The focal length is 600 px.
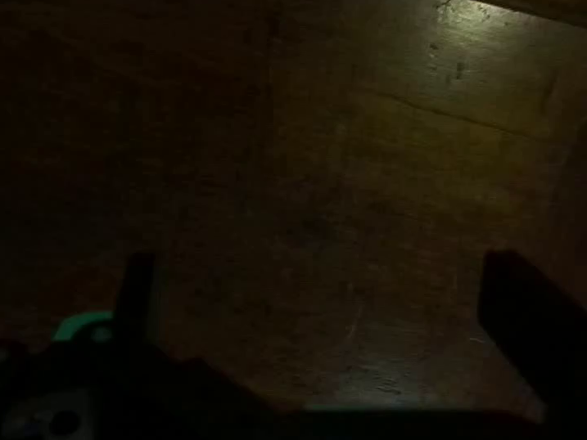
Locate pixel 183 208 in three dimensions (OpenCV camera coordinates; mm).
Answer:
(-72, -8, 389)

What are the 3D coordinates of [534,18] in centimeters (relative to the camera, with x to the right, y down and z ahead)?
(14.8, -12.6, 39.4)

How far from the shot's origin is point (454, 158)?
41.2 cm

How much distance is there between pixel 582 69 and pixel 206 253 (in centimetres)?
26.9

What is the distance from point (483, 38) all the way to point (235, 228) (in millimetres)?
197

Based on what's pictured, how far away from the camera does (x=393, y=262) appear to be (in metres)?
0.428

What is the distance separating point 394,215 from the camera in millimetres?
417

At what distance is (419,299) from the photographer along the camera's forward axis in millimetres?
440

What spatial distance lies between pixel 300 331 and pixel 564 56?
24.9cm

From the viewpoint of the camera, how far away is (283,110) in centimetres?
38.1

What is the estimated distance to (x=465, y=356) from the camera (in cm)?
46.2

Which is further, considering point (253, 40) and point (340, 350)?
point (340, 350)

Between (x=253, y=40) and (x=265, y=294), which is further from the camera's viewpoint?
(x=265, y=294)

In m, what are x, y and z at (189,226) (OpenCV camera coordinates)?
(-0.069, 0.005, 0.394)

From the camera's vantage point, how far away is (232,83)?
37.0cm

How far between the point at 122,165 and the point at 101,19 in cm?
9.1

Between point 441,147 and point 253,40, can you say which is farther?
point 441,147

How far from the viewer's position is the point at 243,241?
40.4 cm

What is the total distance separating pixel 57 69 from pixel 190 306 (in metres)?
0.180

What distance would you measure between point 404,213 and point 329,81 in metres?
0.104

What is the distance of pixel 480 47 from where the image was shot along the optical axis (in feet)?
1.287
